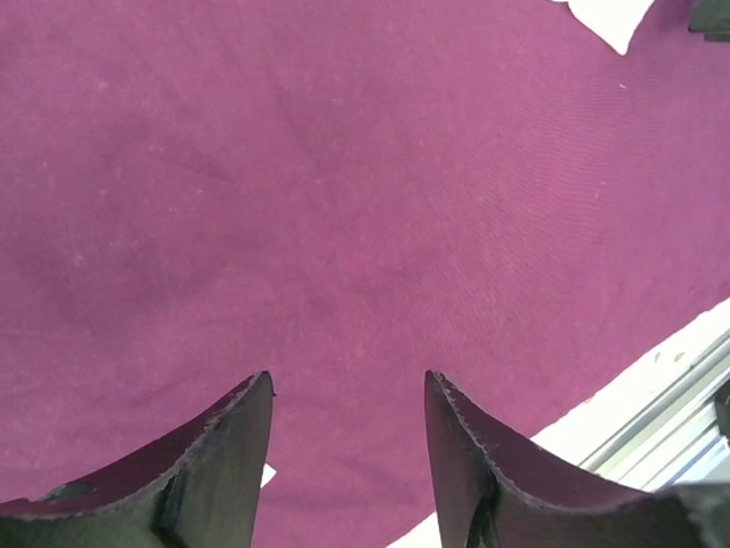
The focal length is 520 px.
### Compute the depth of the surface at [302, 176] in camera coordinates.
22.3 centimetres.

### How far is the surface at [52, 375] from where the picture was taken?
20.5 centimetres.

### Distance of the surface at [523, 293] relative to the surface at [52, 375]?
23.3 centimetres.

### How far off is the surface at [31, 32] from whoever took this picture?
17.4 centimetres.

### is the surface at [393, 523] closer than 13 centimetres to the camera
Nope.

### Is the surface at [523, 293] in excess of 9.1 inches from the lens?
Yep.

